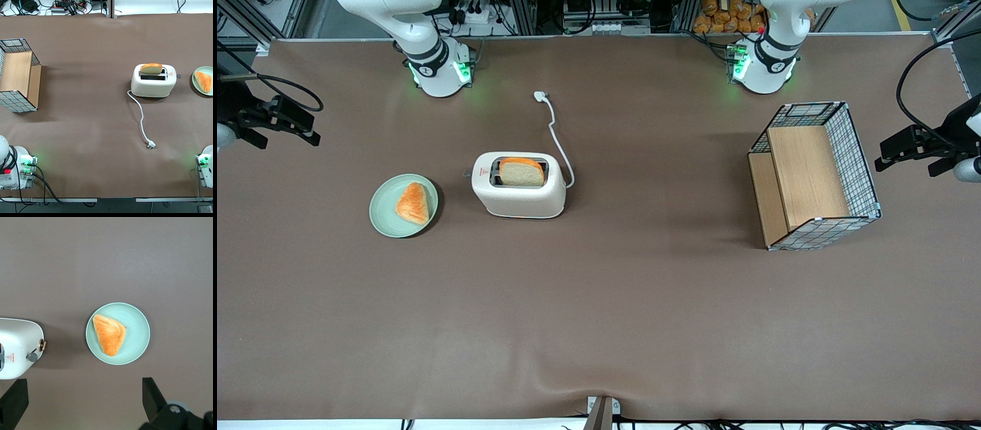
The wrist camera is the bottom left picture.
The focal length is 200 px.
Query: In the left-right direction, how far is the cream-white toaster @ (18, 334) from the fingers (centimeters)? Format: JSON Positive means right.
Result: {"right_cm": -19.9}
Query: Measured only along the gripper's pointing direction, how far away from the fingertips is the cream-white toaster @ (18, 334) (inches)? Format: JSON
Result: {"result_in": 13.4}
